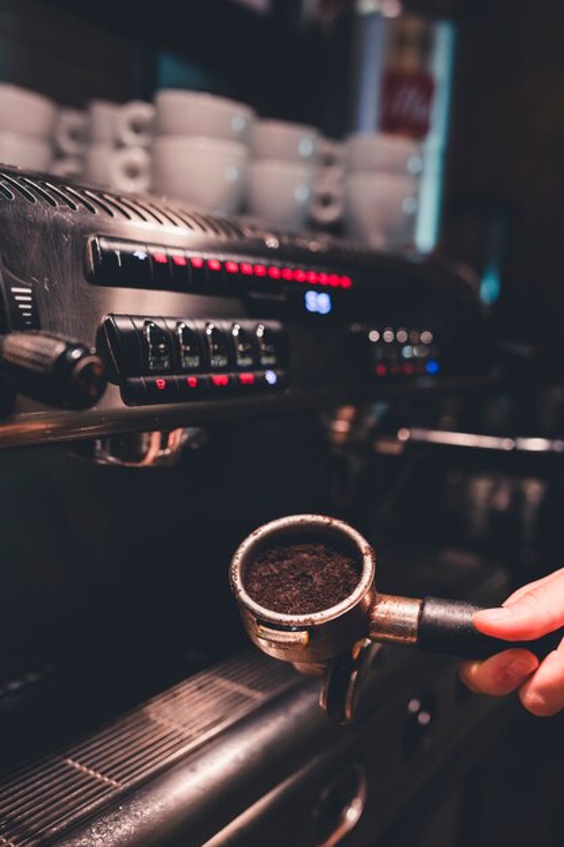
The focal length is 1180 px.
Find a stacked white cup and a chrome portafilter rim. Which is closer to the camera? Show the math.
Stacked white cup: pixel (202, 149), depth ≈ 89.0 cm
Chrome portafilter rim: pixel (295, 531), depth ≈ 66.9 cm
Compare the depths: 66.9 < 89.0
Closer: chrome portafilter rim
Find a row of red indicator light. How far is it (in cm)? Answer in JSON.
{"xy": [259, 271], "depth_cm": 77.5}
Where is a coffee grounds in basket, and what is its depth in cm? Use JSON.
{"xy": [300, 578], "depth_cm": 64.6}
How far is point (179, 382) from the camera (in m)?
0.690
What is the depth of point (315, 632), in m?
0.612
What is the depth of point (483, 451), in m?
0.910
